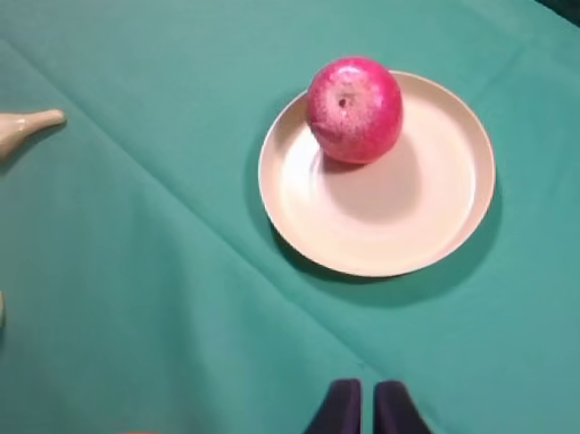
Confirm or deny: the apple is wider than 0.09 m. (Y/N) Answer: N
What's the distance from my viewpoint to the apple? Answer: The depth is 0.397 m.
